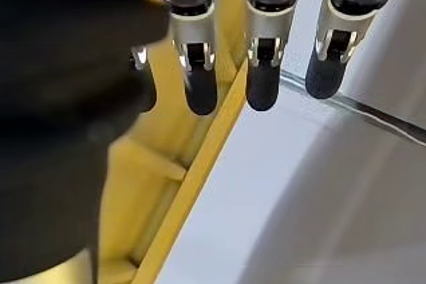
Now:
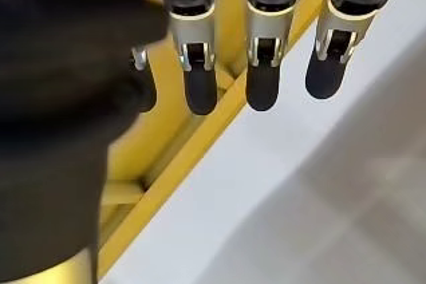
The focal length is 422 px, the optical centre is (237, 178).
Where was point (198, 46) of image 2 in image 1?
on the gripper
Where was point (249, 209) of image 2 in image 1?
out of view
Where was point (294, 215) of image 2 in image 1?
out of view
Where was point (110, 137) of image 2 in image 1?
on the gripper
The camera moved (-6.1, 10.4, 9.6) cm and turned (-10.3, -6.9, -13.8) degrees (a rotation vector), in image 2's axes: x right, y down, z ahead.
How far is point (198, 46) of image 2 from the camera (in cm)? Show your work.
Match in image 1: it moves with the camera, so can't triangulate
Depth ≈ 15.2 cm
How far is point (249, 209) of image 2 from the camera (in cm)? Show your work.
Match in image 1: out of view, so can't triangulate
Depth ≈ 87.4 cm
